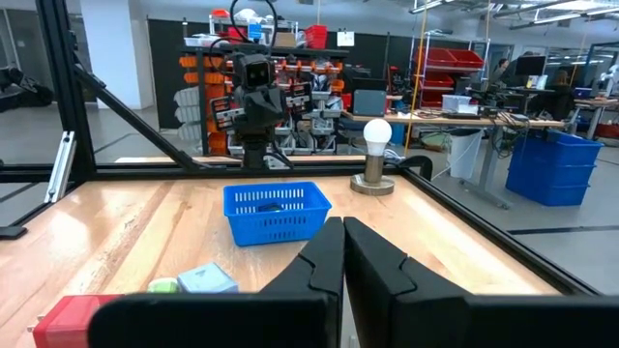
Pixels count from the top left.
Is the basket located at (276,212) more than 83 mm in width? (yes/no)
Yes
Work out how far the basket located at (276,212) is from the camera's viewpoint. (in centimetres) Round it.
44 cm
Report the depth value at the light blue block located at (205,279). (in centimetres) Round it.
34 cm
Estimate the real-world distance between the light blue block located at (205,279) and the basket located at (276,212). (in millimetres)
135 mm
